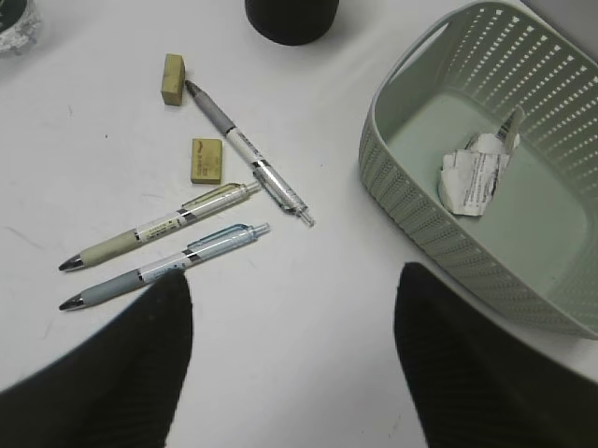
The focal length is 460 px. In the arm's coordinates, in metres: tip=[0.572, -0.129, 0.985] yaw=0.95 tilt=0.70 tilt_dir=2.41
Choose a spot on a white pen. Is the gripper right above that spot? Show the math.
White pen: at (229, 195)
Spot straight below the gripper: (264, 322)
Offset right in the picture ≈ -0.027 m
Offset up in the picture ≈ 0.089 m
Picture right, in the arm's axes = (cos(yaw), sin(yaw)) = (cos(0.95), sin(0.95)) = (0.582, 0.813)
Picture up, in the arm's axes = (-sin(yaw), cos(yaw)) = (-0.813, 0.582)
Move = offset right * picture right + offset up * picture up = -0.027 * (0.582, 0.813) + 0.089 * (-0.813, 0.582) = (-0.088, 0.030) m
New position = tip + move = (0.572, -0.129) + (-0.088, 0.030) = (0.484, -0.099) m
Length of the move = sqrt((-0.088)^2 + 0.030^2) = 0.093 m
Lined up (within 0.02 m)? 0.093 >= 0.02, so no
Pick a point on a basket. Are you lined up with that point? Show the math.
Basket: at (489, 60)
Spot straight below the gripper: (264, 322)
Offset right in the picture ≈ 0.163 m
Offset up in the picture ≈ 0.188 m
Picture right, in the arm's axes = (cos(yaw), sin(yaw)) = (cos(0.95), sin(0.95)) = (0.582, 0.813)
Picture up, in the arm's axes = (-sin(yaw), cos(yaw)) = (-0.813, 0.582)
Move = offset right * picture right + offset up * picture up = 0.163 * (0.582, 0.813) + 0.188 * (-0.813, 0.582) = (-0.058, 0.242) m
New position = tip + move = (0.572, -0.129) + (-0.058, 0.242) = (0.514, 0.113) m
Length of the move = sqrt((-0.058)^2 + 0.242^2) = 0.249 m
Lined up (within 0.02 m)? 0.249 >= 0.02, so no
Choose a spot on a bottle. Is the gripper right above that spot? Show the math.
Bottle: at (290, 22)
Spot straight below the gripper: (264, 322)
Offset right in the picture ≈ 0.016 m
Offset up in the picture ≈ 0.223 m
Picture right, in the arm's axes = (cos(yaw), sin(yaw)) = (cos(0.95), sin(0.95)) = (0.582, 0.813)
Picture up, in the arm's axes = (-sin(yaw), cos(yaw)) = (-0.813, 0.582)
Move = offset right * picture right + offset up * picture up = 0.016 * (0.582, 0.813) + 0.223 * (-0.813, 0.582) = (-0.172, 0.143) m
New position = tip + move = (0.572, -0.129) + (-0.172, 0.143) = (0.400, 0.014) m
Length of the move = sqrt((-0.172)^2 + 0.143^2) = 0.224 m
Lined up (within 0.02 m)? 0.224 >= 0.02, so no
